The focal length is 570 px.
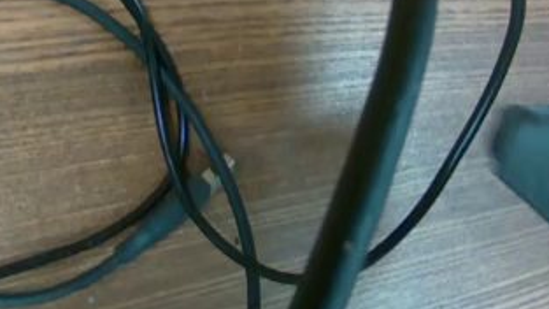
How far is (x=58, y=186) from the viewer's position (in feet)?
0.56

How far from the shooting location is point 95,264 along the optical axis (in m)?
0.18

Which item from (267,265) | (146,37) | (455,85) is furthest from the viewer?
(455,85)

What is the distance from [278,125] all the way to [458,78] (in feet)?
0.30

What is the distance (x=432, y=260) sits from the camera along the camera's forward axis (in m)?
0.26

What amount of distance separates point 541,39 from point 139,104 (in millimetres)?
197

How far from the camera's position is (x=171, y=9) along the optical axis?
189 mm

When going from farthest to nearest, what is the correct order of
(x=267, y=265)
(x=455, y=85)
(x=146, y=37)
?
(x=455, y=85) > (x=267, y=265) > (x=146, y=37)

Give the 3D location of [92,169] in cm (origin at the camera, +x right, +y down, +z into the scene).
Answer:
(-5.9, 0.5, 17.7)

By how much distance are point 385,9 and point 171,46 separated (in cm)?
9.3

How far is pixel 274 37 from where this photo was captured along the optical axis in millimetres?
210

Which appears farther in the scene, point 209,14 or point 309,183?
point 309,183

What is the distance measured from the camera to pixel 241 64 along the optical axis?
0.669ft

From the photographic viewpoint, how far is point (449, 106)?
0.849 ft

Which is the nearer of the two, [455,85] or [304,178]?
[304,178]

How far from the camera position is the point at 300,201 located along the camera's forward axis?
0.22 metres

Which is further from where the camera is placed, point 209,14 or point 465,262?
point 465,262

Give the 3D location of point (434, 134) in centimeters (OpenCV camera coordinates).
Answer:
(6.6, -0.8, 25.5)

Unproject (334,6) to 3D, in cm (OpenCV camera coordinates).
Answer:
(2.1, -5.5, 22.4)

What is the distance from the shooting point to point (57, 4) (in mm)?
169

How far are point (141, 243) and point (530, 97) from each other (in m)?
0.20

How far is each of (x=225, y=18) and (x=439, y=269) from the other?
0.479 ft
